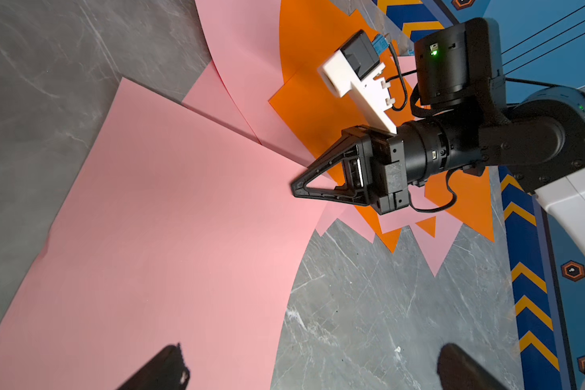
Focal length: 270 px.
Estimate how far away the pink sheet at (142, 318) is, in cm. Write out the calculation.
Actual size ~ 21.4 cm
Edges: (33, 263), (269, 383)
Size in the image = sqrt((269 - 33)**2 + (383 - 263)**2) = 265 px
Depth = focal length * actual size / size in the image = 270 * 21.4 / 265 = 21.8 cm
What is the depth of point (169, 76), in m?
0.263
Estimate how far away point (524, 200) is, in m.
0.769
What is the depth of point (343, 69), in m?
0.229
